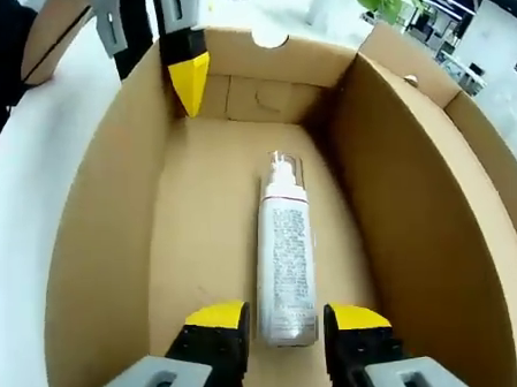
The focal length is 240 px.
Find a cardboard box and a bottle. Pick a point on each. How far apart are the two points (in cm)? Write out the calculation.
Cardboard box: at (416, 190), depth ≈ 12.6 cm
Bottle: at (286, 268), depth ≈ 12.3 cm
Gap in the image plane ≈ 8.7 cm
Depth gap = 12.6 − 12.3 = 0.3 cm
Straight-line distance = √(gap in the image plane² + depth gap²) = √(8.7² + 0.3²) = 8.7 cm
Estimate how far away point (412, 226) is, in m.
0.127
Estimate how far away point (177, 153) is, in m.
0.175
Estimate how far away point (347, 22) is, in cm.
49.7
